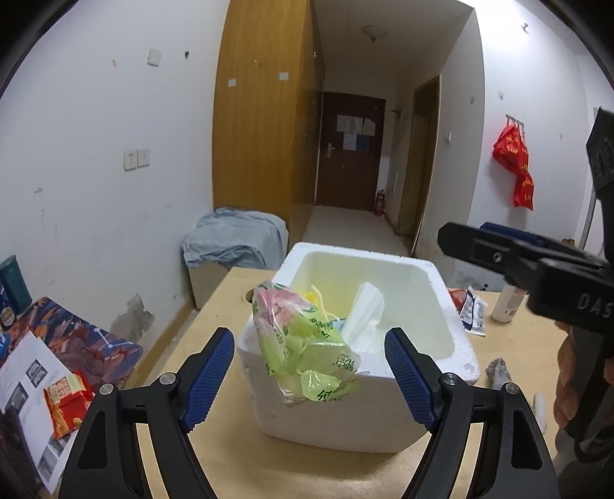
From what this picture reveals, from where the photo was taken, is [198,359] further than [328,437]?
No

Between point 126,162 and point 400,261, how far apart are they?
3.521 ft

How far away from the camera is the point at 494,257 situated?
0.277 ft

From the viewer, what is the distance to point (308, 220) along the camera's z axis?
9.869ft

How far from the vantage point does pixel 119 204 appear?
727 mm

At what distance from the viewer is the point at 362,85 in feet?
9.78

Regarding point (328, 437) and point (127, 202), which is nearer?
point (328, 437)

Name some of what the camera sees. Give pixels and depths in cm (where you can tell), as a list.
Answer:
- white foam box (345, 415): 15.8 cm
- table (213, 324)

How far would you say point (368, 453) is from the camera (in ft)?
0.66

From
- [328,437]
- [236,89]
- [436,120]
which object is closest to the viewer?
[328,437]

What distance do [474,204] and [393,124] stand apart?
107.03 inches

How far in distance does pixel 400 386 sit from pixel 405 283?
0.20 metres

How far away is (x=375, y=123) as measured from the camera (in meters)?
3.28

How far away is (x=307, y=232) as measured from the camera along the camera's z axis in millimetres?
2851

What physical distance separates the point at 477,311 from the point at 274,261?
1232mm

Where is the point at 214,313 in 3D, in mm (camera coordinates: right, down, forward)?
(-171, 83, 403)

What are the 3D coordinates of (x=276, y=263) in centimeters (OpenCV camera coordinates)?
(-20.8, -2.2, 152.6)

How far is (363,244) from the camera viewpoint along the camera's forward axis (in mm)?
2648
